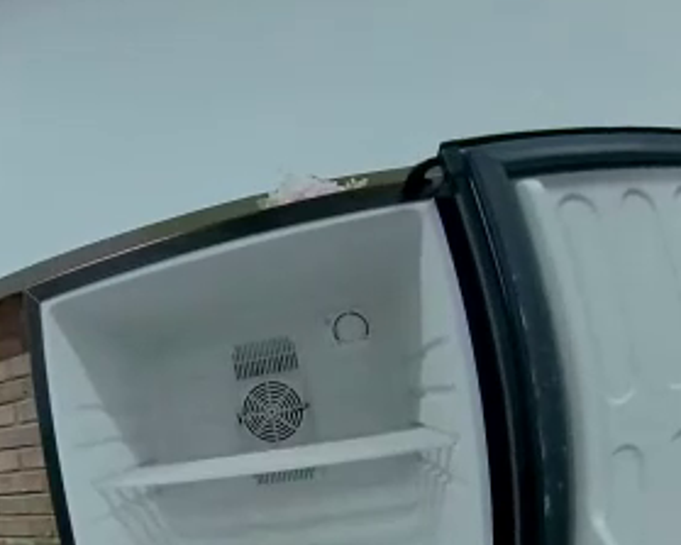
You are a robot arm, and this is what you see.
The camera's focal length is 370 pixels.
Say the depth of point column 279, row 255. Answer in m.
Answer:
0.348 m
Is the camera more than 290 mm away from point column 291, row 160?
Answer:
yes
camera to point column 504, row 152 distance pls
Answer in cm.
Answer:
29.4 cm
